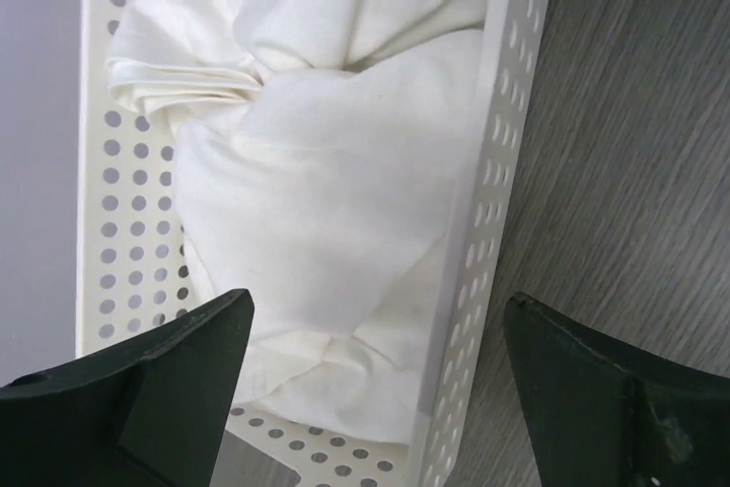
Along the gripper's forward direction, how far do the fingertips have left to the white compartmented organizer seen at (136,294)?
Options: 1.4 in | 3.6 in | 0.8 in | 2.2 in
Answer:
2.2 in
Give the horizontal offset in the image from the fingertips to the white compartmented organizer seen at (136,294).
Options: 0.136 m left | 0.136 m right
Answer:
0.136 m left
